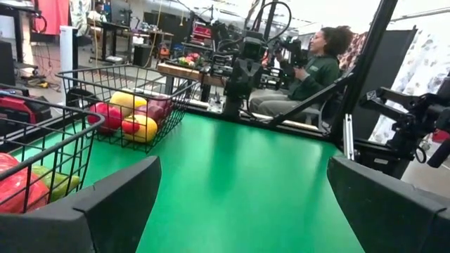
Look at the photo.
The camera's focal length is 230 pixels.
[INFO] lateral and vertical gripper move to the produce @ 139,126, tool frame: Left 185 millimeters; down 96 millimeters.
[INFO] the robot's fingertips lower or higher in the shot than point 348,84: Lower.
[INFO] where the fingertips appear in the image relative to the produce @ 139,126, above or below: Below.
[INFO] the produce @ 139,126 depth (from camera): 456 millimeters.
